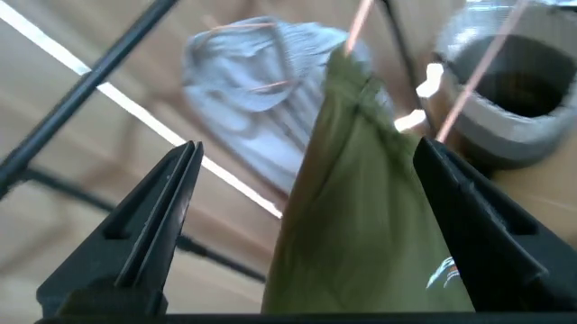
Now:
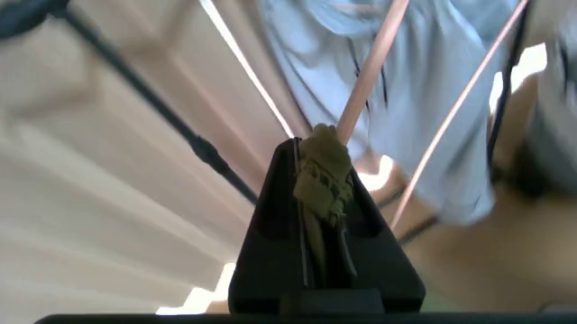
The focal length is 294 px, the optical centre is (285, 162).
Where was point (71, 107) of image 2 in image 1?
[49, 246]
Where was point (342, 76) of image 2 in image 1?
[279, 137]
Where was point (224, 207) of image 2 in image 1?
[223, 288]
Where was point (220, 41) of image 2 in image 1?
[168, 144]
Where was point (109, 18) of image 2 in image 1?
[67, 159]
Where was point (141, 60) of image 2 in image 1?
[104, 183]
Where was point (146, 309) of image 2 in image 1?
out of view
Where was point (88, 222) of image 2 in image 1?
out of view
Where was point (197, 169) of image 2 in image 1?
[185, 261]
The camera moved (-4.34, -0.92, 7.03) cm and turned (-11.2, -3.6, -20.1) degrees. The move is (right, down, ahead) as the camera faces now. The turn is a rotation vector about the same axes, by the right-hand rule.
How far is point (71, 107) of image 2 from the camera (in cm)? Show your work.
Match in image 1: (49, 246)
Lens distortion: small
With the camera's turn undone = (49, 246) rotated by (11.2, 3.6, 20.1) degrees = (76, 108)
Parallax in x = 76 - 71 = 5 px, too small to triangulate
Depth ≈ 55.8 cm
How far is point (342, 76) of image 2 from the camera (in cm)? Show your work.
Match in image 1: (279, 137)
Lens distortion: small
With the camera's turn undone = (279, 137) rotated by (11.2, 3.6, 20.1) degrees = (317, 81)
Parallax in x = 317 - 342 = -25 px
Pixels from centre = 317 - 285 = 32 px
Depth = (focal length * move right - pixels from centre * move ahead) / parallax = (294 * (-4.34) - 32 * 7.03) / (-25) = (-1275.96 - 224.96) / (-25) = -1500.92 / (-25) = 60.0 cm
